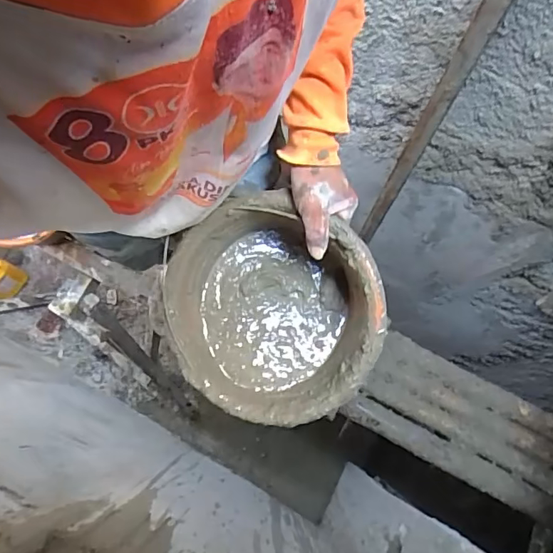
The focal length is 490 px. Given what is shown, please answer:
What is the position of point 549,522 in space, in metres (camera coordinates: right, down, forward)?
(0.674, 0.608, 1.224)

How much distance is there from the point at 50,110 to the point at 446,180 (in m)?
1.172

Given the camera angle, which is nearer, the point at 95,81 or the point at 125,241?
the point at 95,81

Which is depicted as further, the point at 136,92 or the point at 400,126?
the point at 400,126

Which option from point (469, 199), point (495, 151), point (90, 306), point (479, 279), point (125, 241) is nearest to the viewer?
point (125, 241)

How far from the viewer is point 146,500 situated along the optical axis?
4.993 ft

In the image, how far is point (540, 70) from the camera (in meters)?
0.867

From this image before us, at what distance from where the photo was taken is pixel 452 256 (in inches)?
63.71

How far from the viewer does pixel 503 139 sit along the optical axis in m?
1.053

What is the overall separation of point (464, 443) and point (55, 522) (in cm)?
98.7

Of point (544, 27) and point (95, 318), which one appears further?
point (95, 318)

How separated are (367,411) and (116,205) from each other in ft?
3.345

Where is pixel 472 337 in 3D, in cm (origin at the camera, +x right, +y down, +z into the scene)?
(87.3, 27.3, 221.2)

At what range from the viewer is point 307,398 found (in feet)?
1.886

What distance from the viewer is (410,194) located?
1395 mm

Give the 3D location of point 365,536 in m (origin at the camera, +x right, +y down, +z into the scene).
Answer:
(0.344, 1.010, 1.900)

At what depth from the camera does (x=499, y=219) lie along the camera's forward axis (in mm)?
1286

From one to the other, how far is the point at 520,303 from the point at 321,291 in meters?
1.258

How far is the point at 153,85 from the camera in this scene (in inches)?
9.78

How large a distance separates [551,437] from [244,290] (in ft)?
3.505

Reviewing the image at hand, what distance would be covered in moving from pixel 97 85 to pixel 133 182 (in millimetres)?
115

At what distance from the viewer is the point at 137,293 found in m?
1.353

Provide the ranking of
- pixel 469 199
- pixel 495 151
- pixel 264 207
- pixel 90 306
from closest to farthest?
pixel 264 207, pixel 495 151, pixel 469 199, pixel 90 306
